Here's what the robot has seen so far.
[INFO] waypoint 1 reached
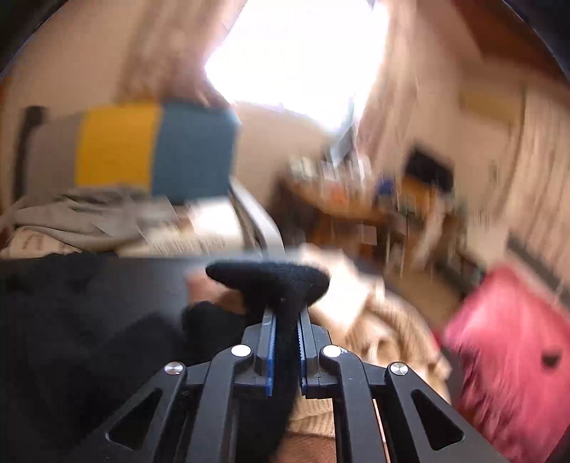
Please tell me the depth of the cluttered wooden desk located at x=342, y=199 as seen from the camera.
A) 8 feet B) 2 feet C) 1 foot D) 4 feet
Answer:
D
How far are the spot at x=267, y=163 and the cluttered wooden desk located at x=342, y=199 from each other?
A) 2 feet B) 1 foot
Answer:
A
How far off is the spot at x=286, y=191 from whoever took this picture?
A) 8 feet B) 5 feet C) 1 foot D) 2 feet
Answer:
B
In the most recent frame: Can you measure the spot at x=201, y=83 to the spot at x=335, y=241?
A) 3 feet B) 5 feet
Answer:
A
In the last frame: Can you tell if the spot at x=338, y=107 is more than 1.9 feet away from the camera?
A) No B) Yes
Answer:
B
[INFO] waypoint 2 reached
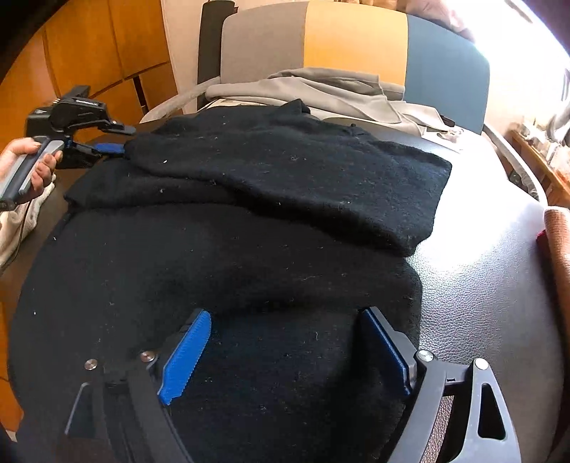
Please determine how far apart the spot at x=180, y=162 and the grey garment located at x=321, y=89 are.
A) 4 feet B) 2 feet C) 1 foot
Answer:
B
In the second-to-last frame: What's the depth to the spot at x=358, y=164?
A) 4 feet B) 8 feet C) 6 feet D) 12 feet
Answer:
A
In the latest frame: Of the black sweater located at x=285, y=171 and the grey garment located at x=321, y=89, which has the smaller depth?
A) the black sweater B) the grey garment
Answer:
A
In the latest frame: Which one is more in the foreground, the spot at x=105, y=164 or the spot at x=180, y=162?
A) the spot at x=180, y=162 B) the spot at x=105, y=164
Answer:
A
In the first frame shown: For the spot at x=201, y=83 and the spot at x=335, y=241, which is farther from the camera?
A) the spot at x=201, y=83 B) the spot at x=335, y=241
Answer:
B
